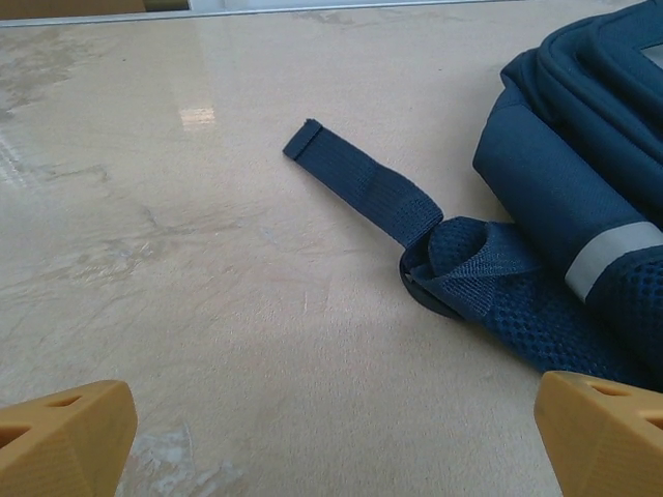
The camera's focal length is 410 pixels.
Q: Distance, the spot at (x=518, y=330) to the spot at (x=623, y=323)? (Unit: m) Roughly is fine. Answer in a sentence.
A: My estimate is 0.03 m.
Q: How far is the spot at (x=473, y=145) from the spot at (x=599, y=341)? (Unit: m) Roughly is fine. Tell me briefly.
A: Looks like 0.14 m.
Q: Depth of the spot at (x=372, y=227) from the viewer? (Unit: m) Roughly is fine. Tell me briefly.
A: Roughly 0.20 m.
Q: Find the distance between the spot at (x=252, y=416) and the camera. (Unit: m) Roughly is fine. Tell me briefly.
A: Depth: 0.15 m.
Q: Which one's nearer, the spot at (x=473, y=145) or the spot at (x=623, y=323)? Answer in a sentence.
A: The spot at (x=623, y=323) is nearer the lens.
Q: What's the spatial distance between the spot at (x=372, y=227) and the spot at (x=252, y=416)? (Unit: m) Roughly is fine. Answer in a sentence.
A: It comes to 0.10 m.
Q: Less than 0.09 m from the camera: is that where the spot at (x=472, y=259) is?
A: no
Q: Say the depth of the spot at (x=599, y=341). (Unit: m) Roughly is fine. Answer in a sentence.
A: That's 0.14 m.
